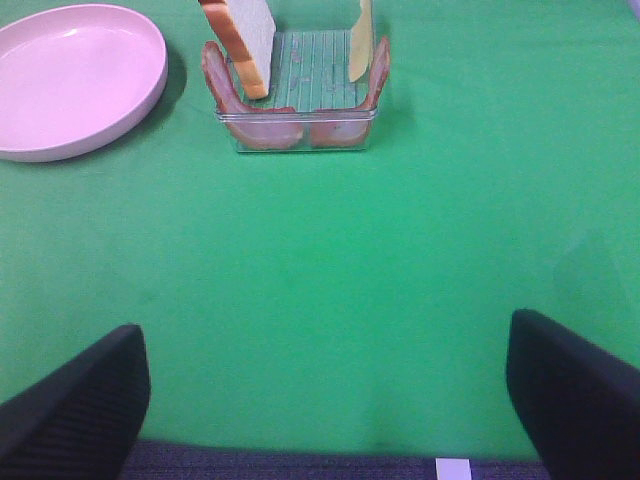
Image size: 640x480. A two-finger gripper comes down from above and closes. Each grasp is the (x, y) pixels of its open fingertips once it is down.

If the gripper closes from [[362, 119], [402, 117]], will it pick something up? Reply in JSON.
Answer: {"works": false, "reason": "misses"}

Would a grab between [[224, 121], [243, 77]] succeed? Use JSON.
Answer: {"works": false, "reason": "slips"}

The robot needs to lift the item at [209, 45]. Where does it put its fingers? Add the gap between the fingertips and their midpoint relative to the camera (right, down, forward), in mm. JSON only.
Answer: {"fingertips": [[201, 83], [237, 80]], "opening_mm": 29, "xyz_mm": [-82, -115, 412]}

